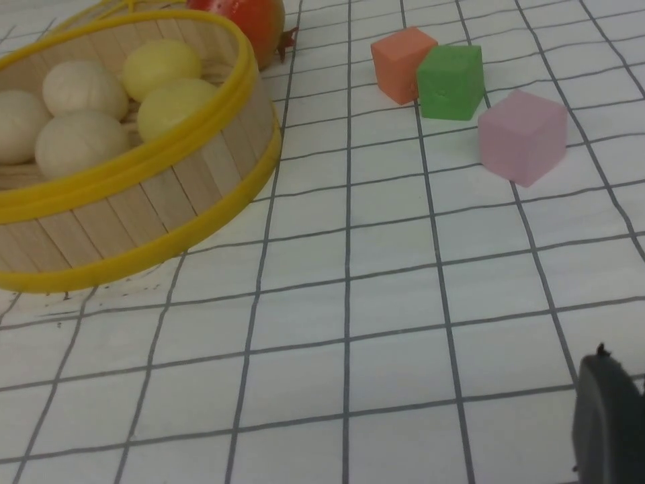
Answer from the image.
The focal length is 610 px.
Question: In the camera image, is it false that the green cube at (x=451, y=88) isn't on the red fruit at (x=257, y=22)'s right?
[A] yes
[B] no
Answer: [A] yes

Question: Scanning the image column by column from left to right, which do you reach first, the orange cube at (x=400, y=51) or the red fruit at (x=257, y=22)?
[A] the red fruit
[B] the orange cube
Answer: [A] the red fruit

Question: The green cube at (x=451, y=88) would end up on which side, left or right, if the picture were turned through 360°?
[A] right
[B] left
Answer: [A] right

